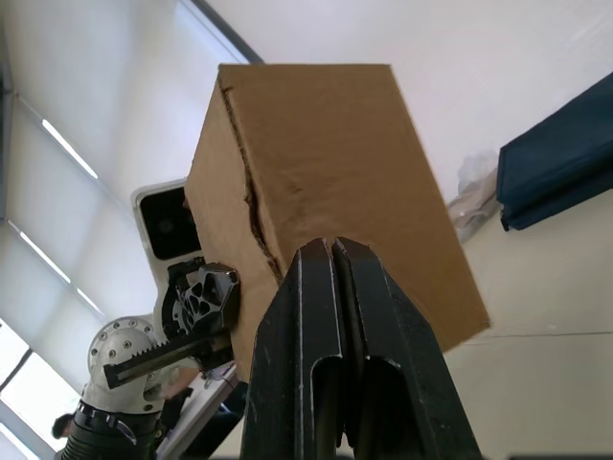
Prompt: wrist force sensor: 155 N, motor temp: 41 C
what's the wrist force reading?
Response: The wrist force reads 155 N.

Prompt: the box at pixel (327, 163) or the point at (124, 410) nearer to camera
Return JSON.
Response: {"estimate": "box at pixel (327, 163)"}

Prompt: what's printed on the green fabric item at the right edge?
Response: The item at the right edge is dark blue, not green, and no print is visible on it.

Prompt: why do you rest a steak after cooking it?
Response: Resting lets the juices settle back into the meat so less runs out when you cut it.

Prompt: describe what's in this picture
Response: A wrist camera view past black gripper fingers shows a brown cardboard box on a pale surface, with a dark blue item and some clear plastic to the right and another robot arm with a black gripper at the lower left.

